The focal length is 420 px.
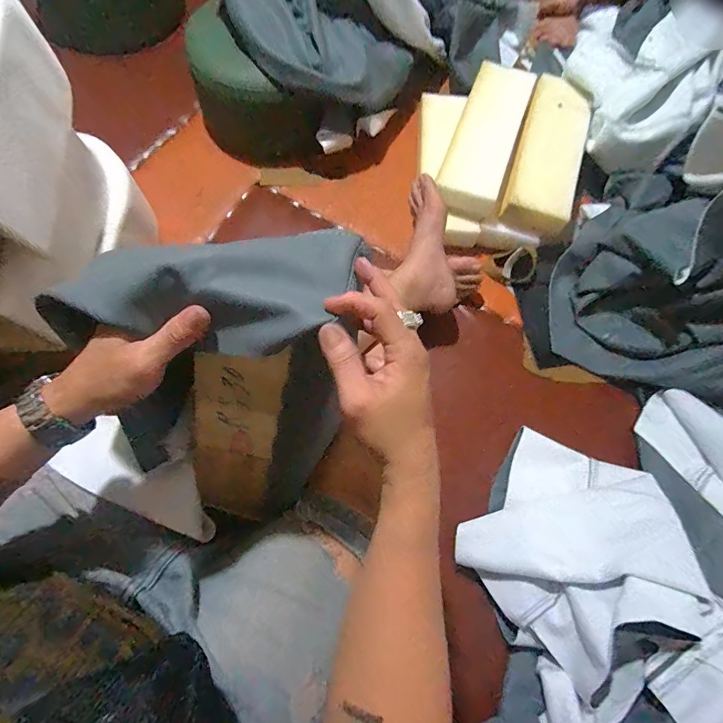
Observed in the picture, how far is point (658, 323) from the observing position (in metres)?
0.730

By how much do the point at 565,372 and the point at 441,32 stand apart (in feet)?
2.547

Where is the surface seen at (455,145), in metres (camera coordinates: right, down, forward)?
(0.186, -0.428, 0.831)

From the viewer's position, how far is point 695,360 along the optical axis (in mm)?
714

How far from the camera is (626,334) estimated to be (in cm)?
76.8

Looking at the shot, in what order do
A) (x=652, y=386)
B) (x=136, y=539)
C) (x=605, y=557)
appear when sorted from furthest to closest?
(x=652, y=386), (x=605, y=557), (x=136, y=539)

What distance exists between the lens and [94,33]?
1092mm

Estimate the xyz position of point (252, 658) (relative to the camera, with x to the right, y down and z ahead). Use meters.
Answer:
(-0.105, 0.286, 0.404)

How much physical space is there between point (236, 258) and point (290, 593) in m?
0.342

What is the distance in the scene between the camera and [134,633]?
0.354 meters

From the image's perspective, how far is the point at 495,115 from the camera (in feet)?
2.831

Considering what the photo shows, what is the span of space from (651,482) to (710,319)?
0.949 ft

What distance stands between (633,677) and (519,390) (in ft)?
1.393

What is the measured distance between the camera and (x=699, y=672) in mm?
476

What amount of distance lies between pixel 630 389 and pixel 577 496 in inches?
10.32

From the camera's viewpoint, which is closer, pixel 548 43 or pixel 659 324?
pixel 659 324

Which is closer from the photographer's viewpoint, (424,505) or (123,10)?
(424,505)

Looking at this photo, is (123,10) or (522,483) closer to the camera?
(522,483)

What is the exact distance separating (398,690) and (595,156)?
3.157 ft

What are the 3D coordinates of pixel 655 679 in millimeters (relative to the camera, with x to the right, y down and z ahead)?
(350, 379, 500)

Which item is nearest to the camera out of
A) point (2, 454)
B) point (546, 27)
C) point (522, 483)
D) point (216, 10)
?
point (2, 454)

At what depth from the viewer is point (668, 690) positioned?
487 mm

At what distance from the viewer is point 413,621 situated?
0.999ft
